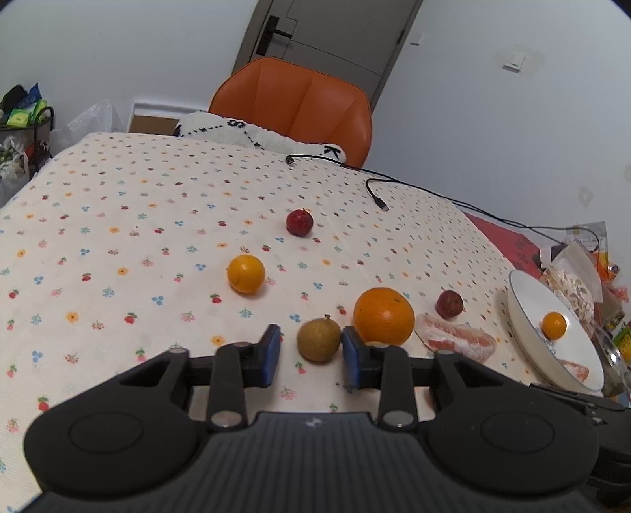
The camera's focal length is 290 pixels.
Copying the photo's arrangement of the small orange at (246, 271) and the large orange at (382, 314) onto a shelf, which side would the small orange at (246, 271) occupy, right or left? left
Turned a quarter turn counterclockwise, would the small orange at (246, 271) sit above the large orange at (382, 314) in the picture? no
